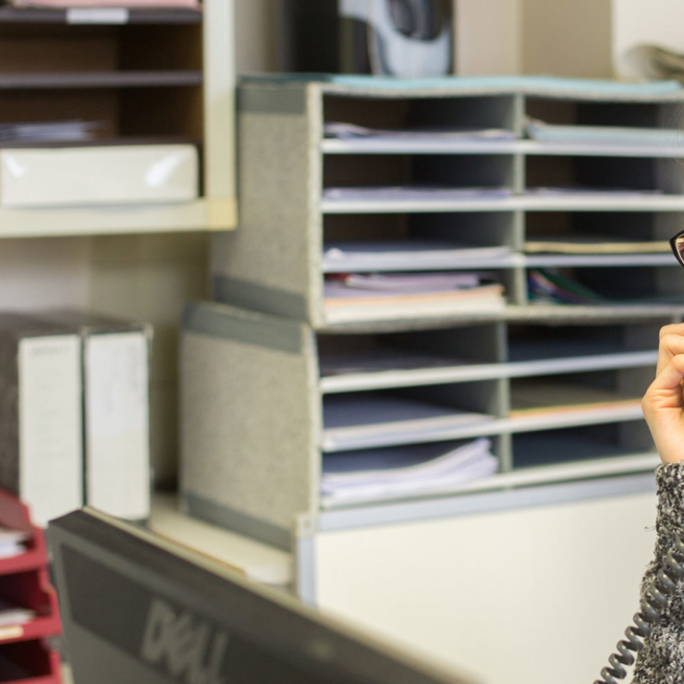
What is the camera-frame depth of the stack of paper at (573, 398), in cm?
173.3
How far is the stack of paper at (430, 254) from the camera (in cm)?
155.4
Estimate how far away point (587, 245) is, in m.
1.64
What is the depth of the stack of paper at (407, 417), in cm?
159.6
